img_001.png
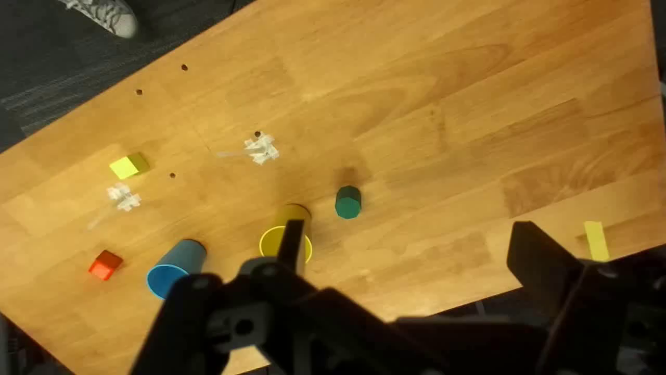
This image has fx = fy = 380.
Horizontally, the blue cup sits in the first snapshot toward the left.
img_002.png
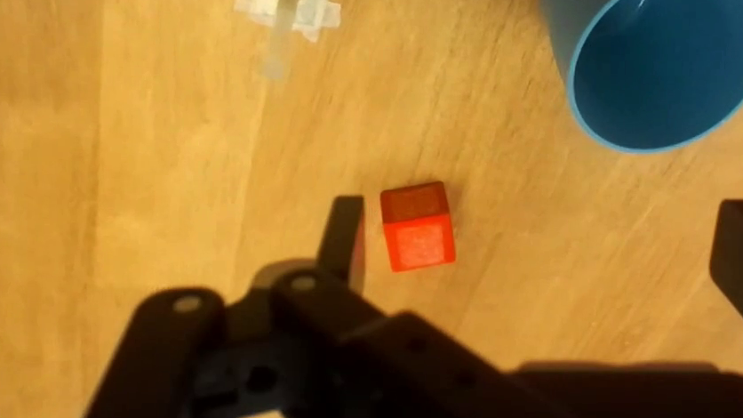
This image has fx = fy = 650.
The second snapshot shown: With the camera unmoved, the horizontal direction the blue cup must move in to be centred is left.
